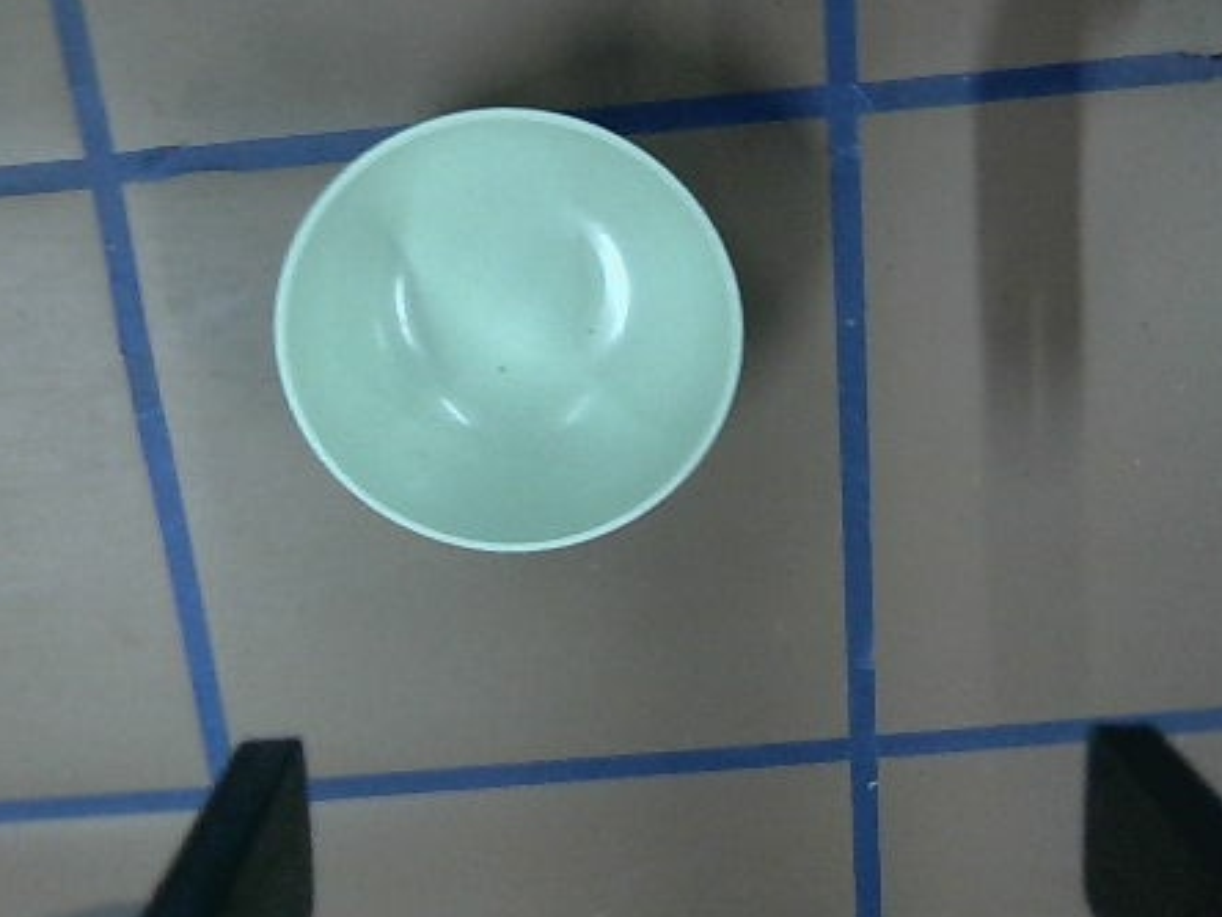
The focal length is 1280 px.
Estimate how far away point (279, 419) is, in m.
0.438
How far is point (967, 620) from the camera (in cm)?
45.5
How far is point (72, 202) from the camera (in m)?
0.416
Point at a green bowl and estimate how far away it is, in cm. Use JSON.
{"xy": [513, 301], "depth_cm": 41.8}
